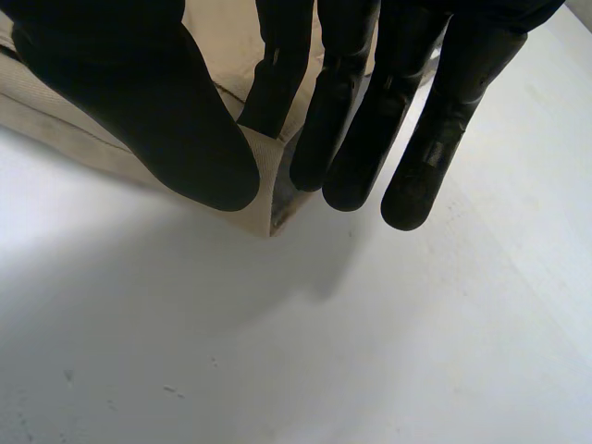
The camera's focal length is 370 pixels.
How far is pixel (400, 347) from me, looking through this camera?
[A] 0.27 meters
[B] 0.16 meters
[B]
Based on this photo, what's the distance between pixel (21, 184) and pixel (466, 399)?
[A] 0.11 meters
[B] 0.20 meters
[B]
What's the z-distance of pixel (107, 413) from the camera?
[A] 0.19 meters
[B] 0.11 meters
[B]
How much distance separates the camera from pixel (21, 184)?
[A] 0.07 meters
[B] 0.13 meters
[C] 0.50 meters
[D] 0.26 meters
[B]
How far off is pixel (461, 356) from whoever took this picture?
[A] 0.17 meters
[B] 0.09 meters
[C] 0.04 meters
[A]
Of pixel (466, 399) and pixel (587, 323), which one is farther from the camera?
[A] pixel (587, 323)
[B] pixel (466, 399)
[A]
